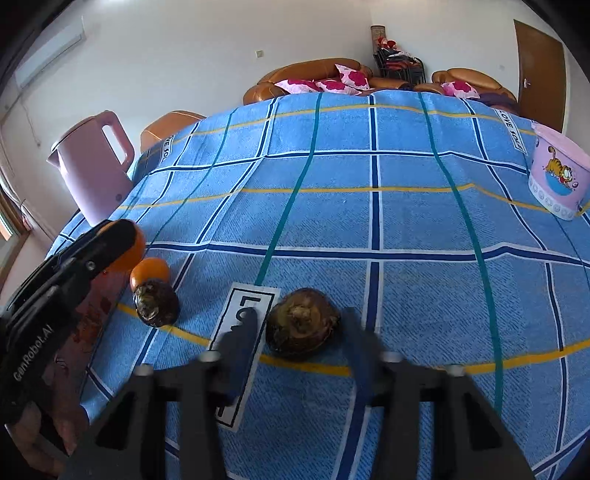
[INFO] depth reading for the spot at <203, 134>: 334 mm.
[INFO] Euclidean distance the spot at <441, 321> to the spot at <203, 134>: 418 mm.
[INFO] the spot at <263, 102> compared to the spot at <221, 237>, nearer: The spot at <221, 237>.
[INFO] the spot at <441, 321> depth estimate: 105 mm.
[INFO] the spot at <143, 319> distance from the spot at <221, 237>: 98 mm.
